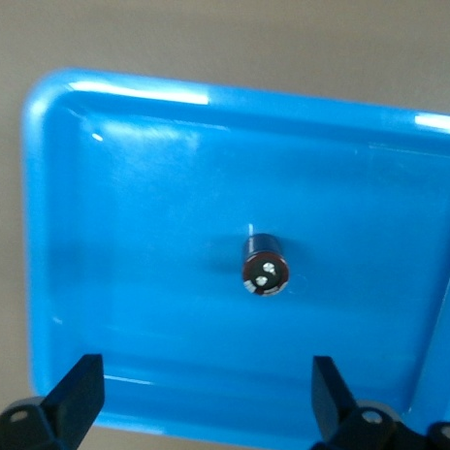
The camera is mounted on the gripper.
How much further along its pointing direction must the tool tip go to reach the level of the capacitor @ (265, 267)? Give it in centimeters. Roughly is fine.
8 centimeters forward.
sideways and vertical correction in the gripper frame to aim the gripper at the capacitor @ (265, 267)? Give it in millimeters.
Move 32 millimeters to the right and 37 millimeters up.
